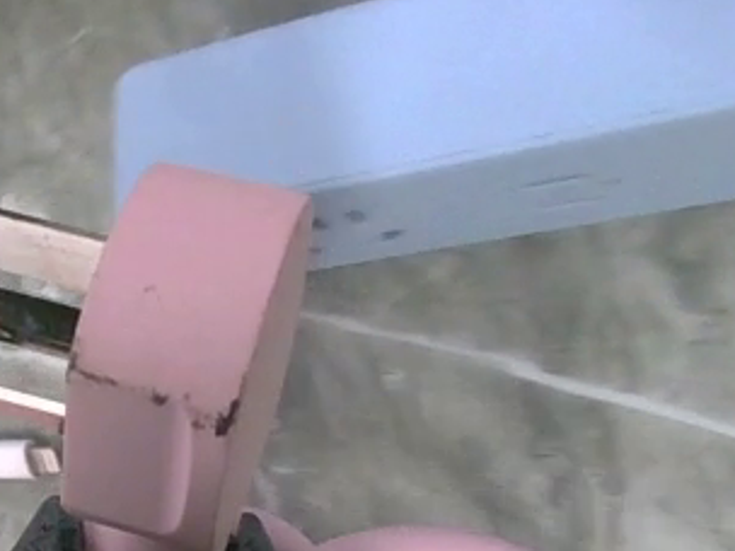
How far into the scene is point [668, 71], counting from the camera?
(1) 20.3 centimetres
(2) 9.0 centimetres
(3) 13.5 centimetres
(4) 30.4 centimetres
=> (3) 13.5 centimetres
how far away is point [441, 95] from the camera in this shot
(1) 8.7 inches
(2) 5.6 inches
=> (2) 5.6 inches
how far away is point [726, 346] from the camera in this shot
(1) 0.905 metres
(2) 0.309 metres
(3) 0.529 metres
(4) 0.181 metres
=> (4) 0.181 metres
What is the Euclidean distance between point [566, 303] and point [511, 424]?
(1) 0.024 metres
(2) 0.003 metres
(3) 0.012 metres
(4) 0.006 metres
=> (1) 0.024 metres
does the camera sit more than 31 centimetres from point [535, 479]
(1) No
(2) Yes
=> (1) No
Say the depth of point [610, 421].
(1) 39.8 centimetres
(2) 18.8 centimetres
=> (2) 18.8 centimetres
